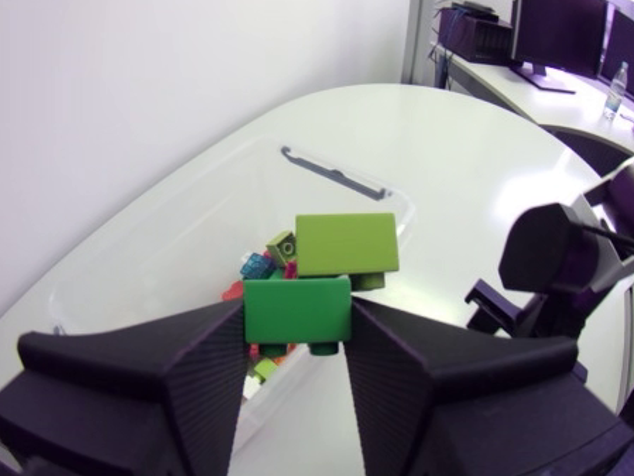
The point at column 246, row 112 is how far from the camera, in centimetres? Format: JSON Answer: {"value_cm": 68.8}
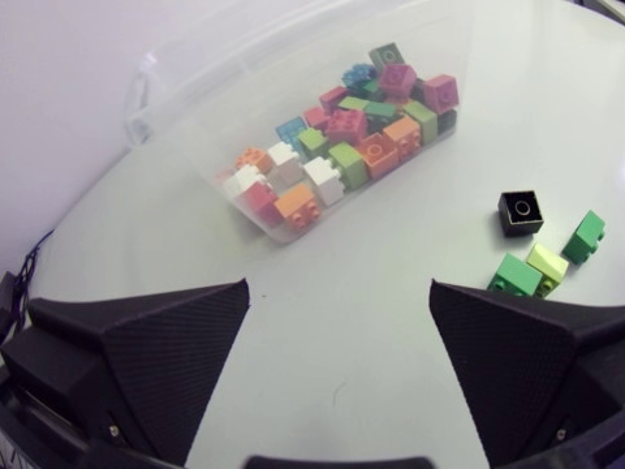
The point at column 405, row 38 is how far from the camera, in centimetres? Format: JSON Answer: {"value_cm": 15.8}
